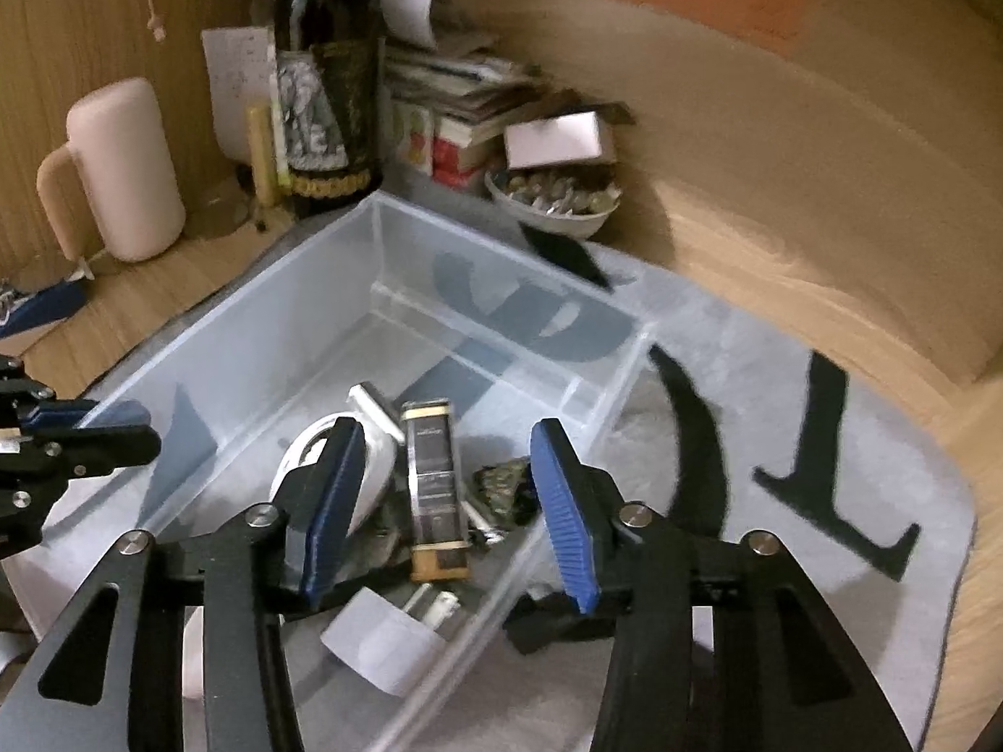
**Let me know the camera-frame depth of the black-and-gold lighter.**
That's 17.6 centimetres.

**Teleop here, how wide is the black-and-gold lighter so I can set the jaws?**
Roughly 2.1 centimetres.

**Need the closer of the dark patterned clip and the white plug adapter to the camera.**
The white plug adapter.

